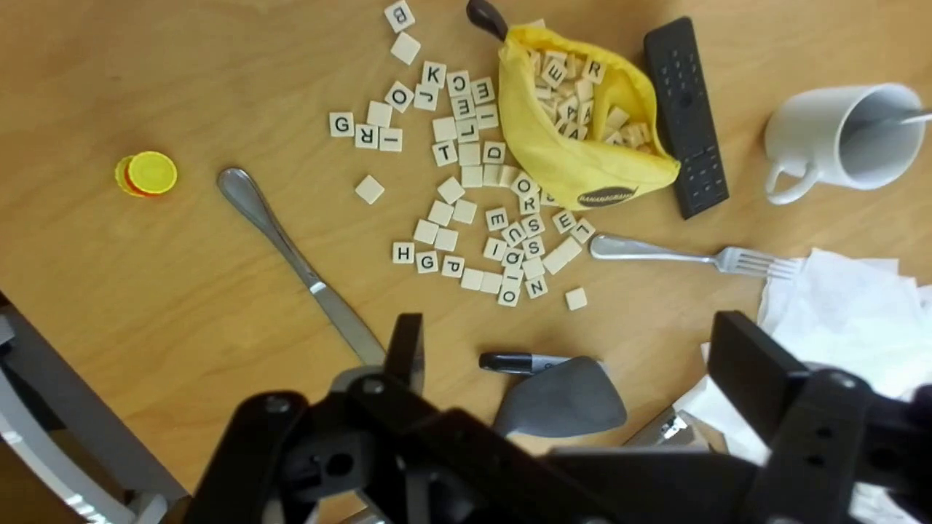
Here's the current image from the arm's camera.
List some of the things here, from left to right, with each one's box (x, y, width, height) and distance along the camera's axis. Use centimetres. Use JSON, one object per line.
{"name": "yellow plastic chip", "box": [128, 151, 50, 44], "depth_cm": 41.7}
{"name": "silver table knife", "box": [217, 168, 168, 197], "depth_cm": 43.8}
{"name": "yellow banana pouch", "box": [467, 0, 213, 210], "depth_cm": 45.1}
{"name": "black marker", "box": [479, 352, 93, 24], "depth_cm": 52.6}
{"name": "silver fork", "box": [590, 234, 210, 45], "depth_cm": 53.8}
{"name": "black remote control", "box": [644, 17, 85, 202], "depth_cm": 47.7}
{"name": "white napkin", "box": [674, 250, 258, 273], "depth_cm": 57.7}
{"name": "white mug", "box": [765, 84, 160, 121], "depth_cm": 44.5}
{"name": "silver spoon", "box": [840, 109, 92, 38], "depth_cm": 46.2}

